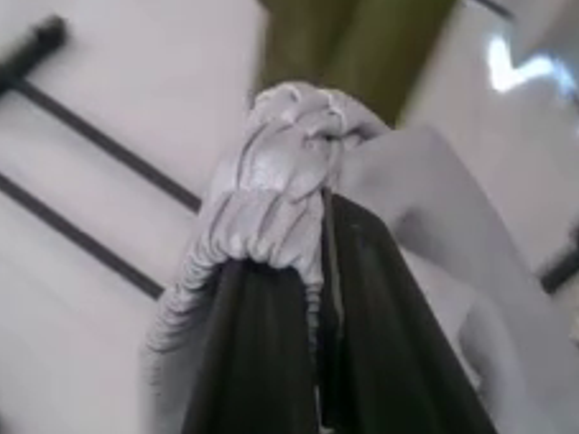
> How much farther from the viewer is pixel <62, 16> than pixel <368, 34>?
~784 mm
> How much farther from the viewer is pixel <470, 113> than pixel <16, 363>?
~400 mm
> How much farther from the viewer is pixel <44, 93> than pixel <85, 422>?
~218 mm
> how far pixel <85, 422> from pixel <205, 26>
~667 mm
> How far into the scene is pixel <205, 26>, counting from the camera?
~1331 mm
> If I drew a straight line from pixel <368, 34> to pixel <16, 363>, how long would it be?
~683 mm
